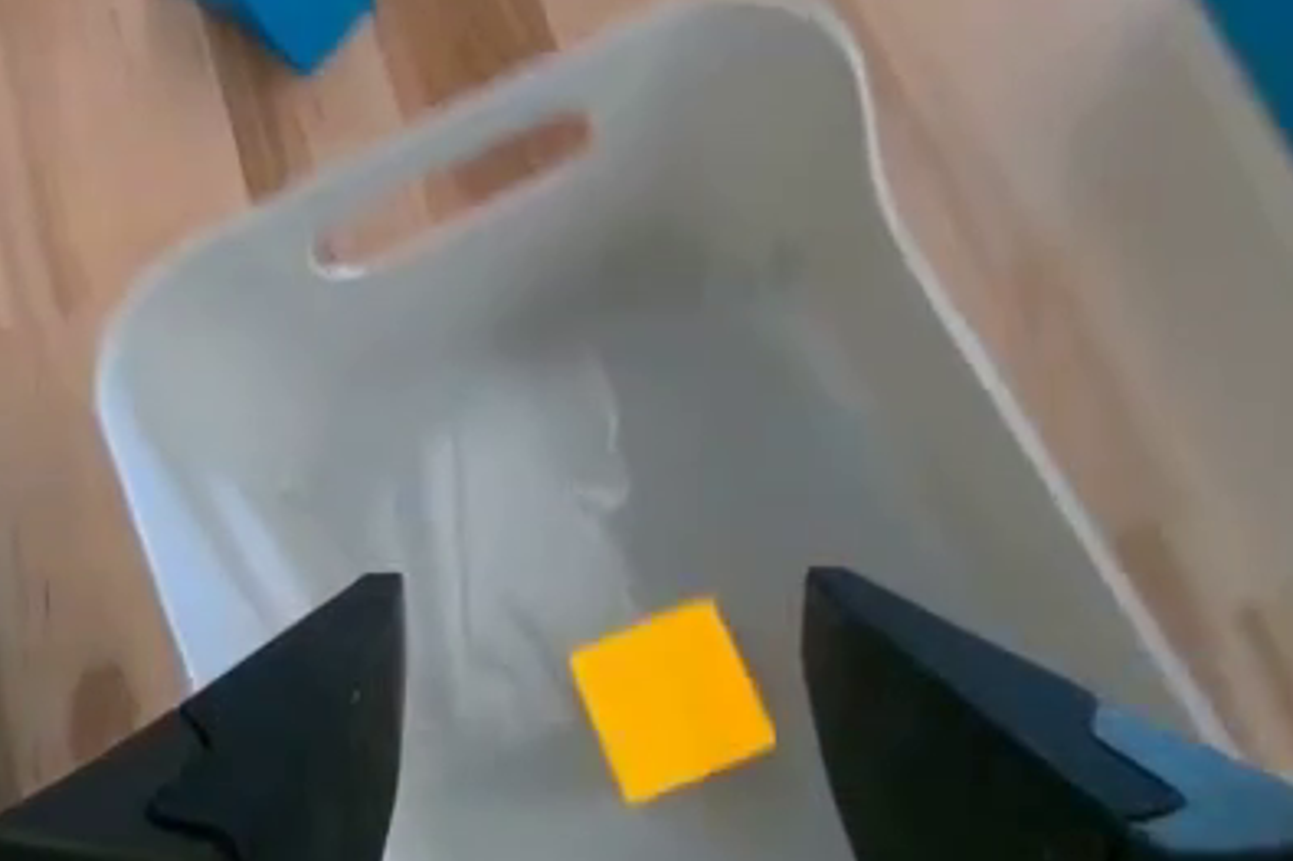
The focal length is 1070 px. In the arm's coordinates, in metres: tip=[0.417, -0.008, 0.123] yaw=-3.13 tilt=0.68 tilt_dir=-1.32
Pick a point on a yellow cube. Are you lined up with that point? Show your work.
Yellow cube: pixel (675, 698)
Spot straight below the gripper: (661, 682)
Error right in the picture ≈ 0.003 m
Error up in the picture ≈ -0.003 m
Picture right, in the arm's axes = (cos(yaw), sin(yaw)) = (cos(-3.13), sin(-3.13)) = (-1.000, -0.012)
Picture up, in the arm's axes = (-sin(yaw), cos(yaw)) = (0.012, -1.000)
Move = error right × picture right + error up × picture up = 0.003 × (-1.000, -0.012) + (-0.003) × (0.012, -1.000) = (-0.003, 0.003) m
Target = tip + move = (0.417, -0.008) + (-0.003, 0.003) = (0.414, -0.005) m
Distance to move = √((-0.003)² + 0.003²) = 0.004 m
Lined up (within 0.02 m)? 0.004 < 0.02, so yes
